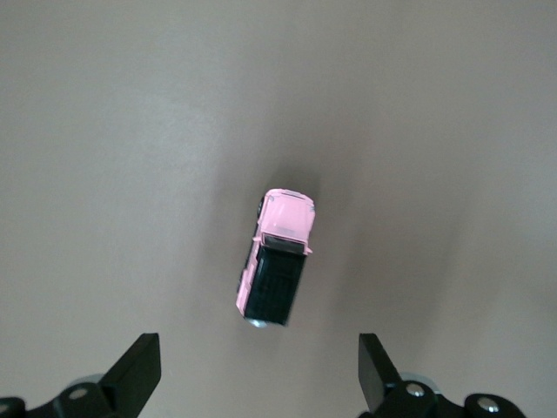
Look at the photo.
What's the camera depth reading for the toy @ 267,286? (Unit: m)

About 0.301m

